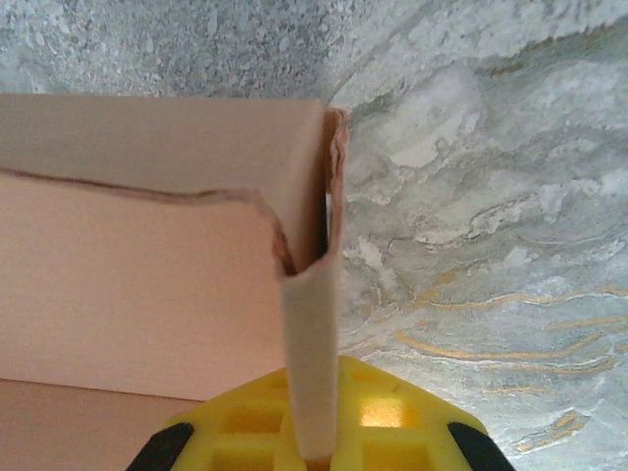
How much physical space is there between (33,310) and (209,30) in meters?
0.094

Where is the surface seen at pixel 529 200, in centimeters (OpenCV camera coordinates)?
(4.7, -0.8, 8.3)

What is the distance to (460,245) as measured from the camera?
94mm

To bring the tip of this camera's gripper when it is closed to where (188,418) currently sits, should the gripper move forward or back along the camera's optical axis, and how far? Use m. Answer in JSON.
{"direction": "back", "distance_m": 0.027}

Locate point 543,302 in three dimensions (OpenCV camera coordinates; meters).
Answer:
(0.055, 0.016, 0.092)

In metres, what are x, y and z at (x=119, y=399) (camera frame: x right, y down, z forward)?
(-0.064, 0.054, 0.124)

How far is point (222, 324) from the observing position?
0.338 ft

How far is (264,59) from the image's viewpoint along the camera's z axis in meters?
0.094

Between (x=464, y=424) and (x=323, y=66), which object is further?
(x=323, y=66)

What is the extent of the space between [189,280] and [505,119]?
82mm

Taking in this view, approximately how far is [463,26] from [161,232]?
79 mm

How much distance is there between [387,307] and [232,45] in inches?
3.22

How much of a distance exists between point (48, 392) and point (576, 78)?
170mm

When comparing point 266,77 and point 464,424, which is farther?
point 266,77

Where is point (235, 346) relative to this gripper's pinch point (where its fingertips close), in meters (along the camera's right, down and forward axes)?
(-0.023, -0.004, 0.013)

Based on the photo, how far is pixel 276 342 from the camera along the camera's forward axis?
0.340 feet

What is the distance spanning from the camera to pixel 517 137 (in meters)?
0.079

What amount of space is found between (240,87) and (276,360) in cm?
7.5

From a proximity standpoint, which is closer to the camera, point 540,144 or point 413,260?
point 540,144

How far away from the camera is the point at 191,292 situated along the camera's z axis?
99 mm

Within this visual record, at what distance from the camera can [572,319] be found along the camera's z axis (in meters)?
0.090

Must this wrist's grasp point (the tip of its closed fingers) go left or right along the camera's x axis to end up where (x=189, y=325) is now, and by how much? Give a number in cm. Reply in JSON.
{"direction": "left", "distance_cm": 3.5}

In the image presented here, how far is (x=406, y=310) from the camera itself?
108 millimetres

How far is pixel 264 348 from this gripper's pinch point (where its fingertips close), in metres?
0.020

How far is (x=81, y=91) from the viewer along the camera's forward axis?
0.407ft
